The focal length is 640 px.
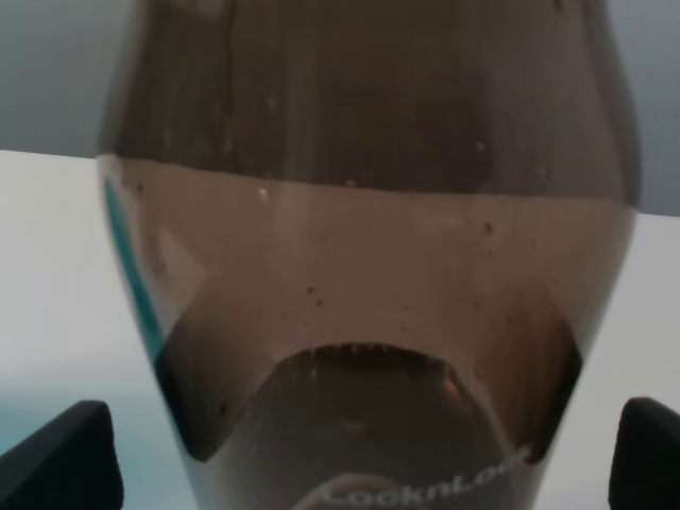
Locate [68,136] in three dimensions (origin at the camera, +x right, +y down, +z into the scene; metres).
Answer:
(-0.218, -0.100, 0.525)

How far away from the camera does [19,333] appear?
29.4 centimetres

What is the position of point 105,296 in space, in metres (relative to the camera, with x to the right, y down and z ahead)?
(-0.113, 0.018, 0.314)

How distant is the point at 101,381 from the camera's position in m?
0.274

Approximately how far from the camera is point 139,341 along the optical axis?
29.3 cm

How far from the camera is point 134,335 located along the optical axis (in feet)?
0.969

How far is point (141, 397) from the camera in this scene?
0.269m

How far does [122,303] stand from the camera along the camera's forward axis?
31.1cm

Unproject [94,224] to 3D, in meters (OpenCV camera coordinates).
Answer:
(-0.134, -0.019, 0.356)

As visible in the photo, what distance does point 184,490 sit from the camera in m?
0.237

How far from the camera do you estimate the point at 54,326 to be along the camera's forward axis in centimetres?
29.8

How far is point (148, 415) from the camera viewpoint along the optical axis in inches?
10.33
